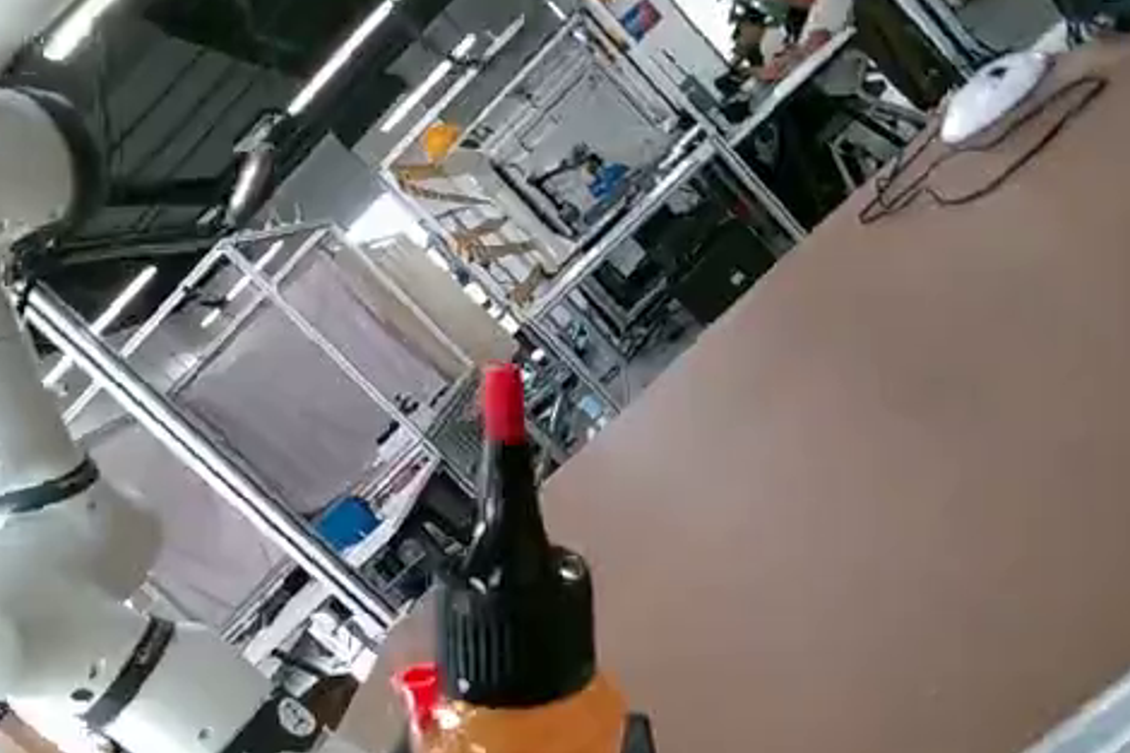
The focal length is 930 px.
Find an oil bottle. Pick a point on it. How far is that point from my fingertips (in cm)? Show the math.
Where the fingertips would meet: at (534, 751), depth ≈ 15.6 cm
Oil bottle: at (520, 727), depth ≈ 11.3 cm
Forward = object depth - fingertip depth = 11.3 - 15.6 = -4.3 cm
Right of the fingertips ≈ 0.1 cm
Down from the fingertips ≈ -1.8 cm
Total distance = √(forward² + right² + down²) = √((-4.3)² + 0.1² + (-1.8)²) = 4.7 cm
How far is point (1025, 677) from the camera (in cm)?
37.2
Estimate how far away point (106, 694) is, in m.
0.703
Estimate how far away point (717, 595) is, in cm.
64.6
